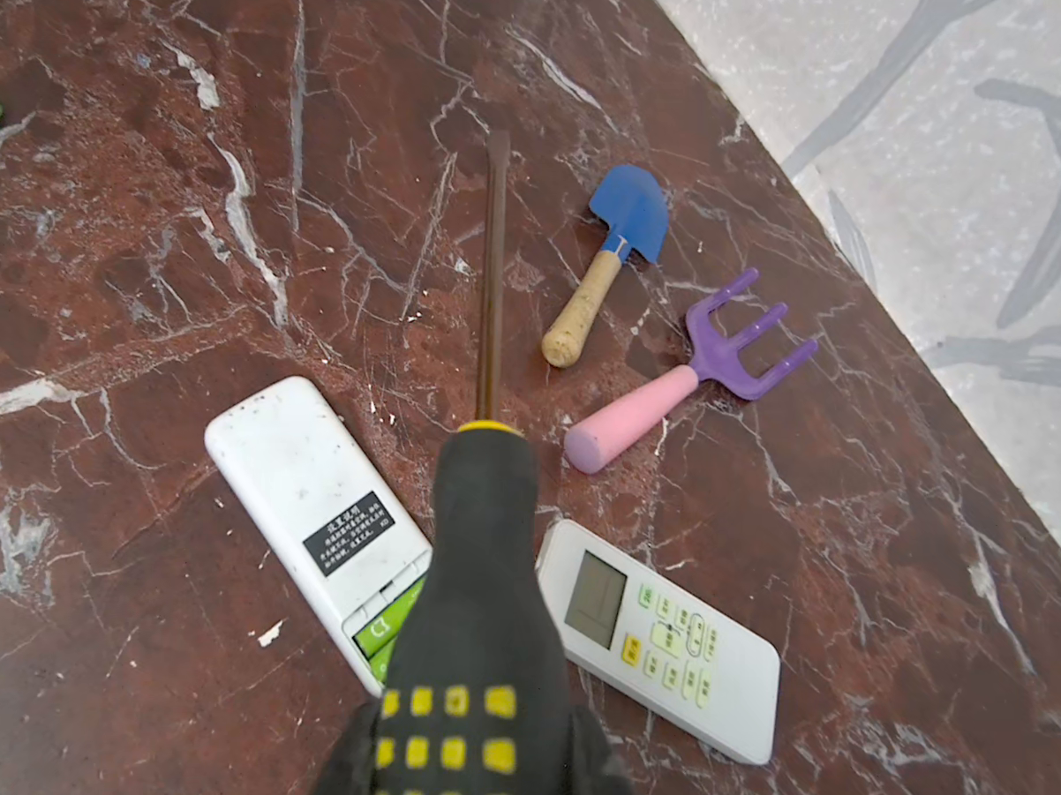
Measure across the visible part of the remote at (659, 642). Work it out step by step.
Physical size ≈ 5.8 cm
Opposite edges: (627, 695), (690, 594)
Apparent size = √((690 − 627)² + (695 − 594)²) = 119 px
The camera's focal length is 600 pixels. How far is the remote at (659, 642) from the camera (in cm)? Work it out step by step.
Depth = focal length × physical size / apparent size = 600 × 5.8 / 119 = 29.2 cm
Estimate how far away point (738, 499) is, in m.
0.356
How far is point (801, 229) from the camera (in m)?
0.510
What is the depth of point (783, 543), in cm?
35.3
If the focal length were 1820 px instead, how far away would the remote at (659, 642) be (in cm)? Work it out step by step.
Depth = focal length × physical size / apparent size = 1820 × 5.8 / 119 = 88.7 cm
